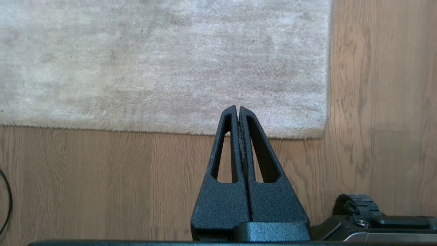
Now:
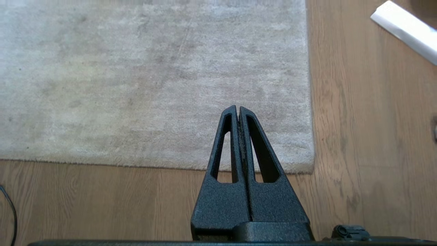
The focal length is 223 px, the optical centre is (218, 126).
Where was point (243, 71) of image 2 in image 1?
[249, 14]
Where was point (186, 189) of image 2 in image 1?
[183, 155]
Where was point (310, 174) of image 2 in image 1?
[319, 139]
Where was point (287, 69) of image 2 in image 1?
[304, 11]
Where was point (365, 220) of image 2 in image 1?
[373, 186]
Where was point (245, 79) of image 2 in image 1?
[251, 25]
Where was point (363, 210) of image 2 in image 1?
[372, 177]
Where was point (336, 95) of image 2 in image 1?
[360, 46]
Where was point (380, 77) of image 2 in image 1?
[419, 21]
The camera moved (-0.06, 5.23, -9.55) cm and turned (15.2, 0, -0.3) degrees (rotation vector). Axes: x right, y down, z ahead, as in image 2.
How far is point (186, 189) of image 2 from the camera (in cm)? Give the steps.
Same point in image 1: (183, 155)
Lens distortion: small
Without the rotation = (183, 155) rotated by (-15.2, 0, 0.3) degrees = (180, 219)
Shift in y = 219 - 189 = 30 px
Pixels from centre = 219 - 126 = 93 px
Depth = (focal length × move down - pixels from centre × move ahead) / shift = (223 × 5.23 - 93 × (-9.55)) / 30 = (1166.29 - (-888.15)) / 30 = 2054.44 / 30 = 68.5 cm
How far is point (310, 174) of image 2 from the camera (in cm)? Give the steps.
Same point in image 1: (319, 139)
Lens distortion: small
Without the rotation = (319, 139) rotated by (-15.2, 0, 0.3) degrees = (324, 201)
Shift in y = 201 - 174 = 27 px
Pixels from centre = 201 - 126 = 75 px
Depth = (focal length × move down - pixels from centre × move ahead) / shift = (223 × 5.23 - 75 × (-9.55)) / 27 = (1166.29 - (-716.25)) / 27 = 1882.54 / 27 = 69.7 cm
